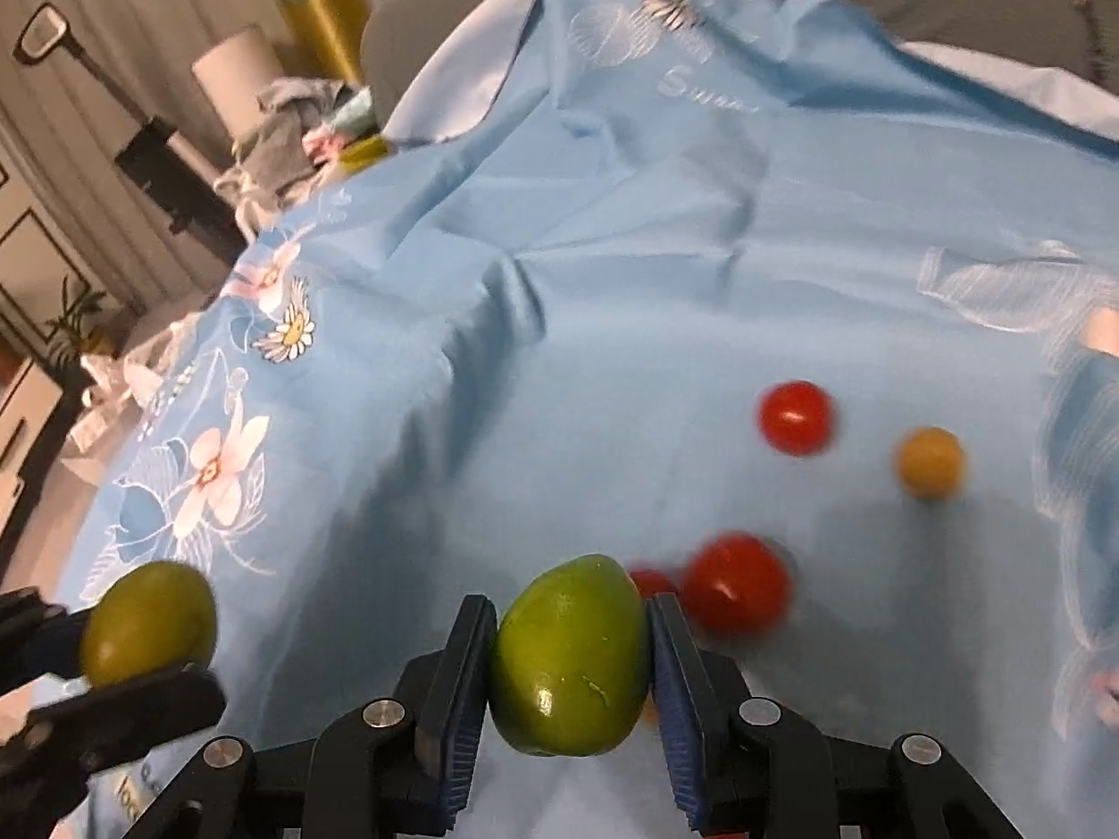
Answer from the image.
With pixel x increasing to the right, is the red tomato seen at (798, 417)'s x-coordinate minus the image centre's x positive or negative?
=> positive
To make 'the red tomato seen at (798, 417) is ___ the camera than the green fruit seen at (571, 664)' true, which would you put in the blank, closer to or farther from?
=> farther from
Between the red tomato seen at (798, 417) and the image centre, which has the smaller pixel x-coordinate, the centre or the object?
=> the centre
